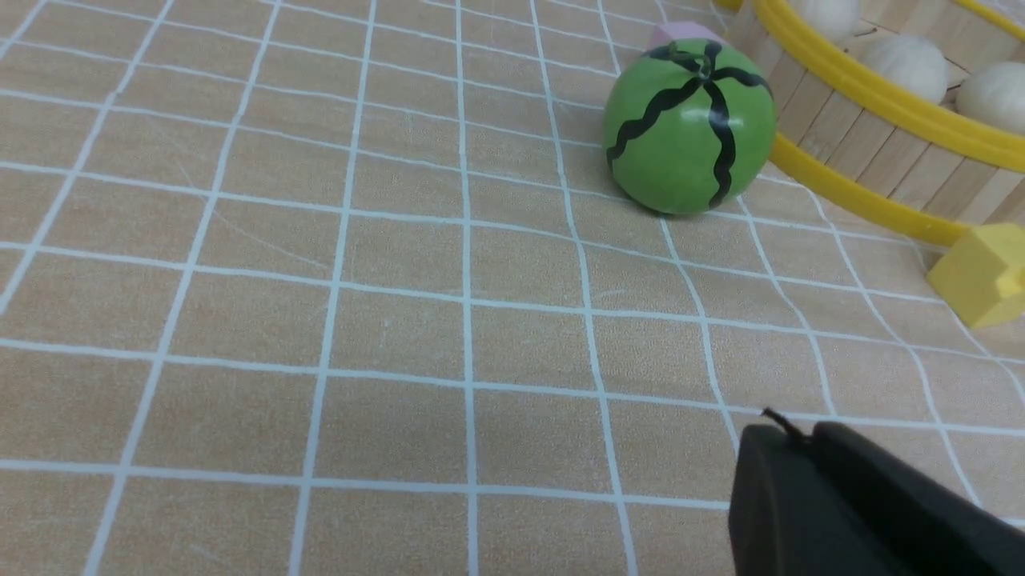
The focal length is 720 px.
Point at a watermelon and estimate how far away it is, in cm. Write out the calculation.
Position in the image: (689, 122)
Edges: (606, 154), (772, 98)
Apparent span = √((772 - 606)² + (154 - 98)²) = 175 px
Physical span ≈ 7.2 cm
Distance = focal length × physical span / apparent span = 720 × 7.2 / 175 = 29.6 cm
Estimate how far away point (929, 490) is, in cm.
9.5
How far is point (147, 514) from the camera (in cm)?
19.2
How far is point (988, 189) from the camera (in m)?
0.365
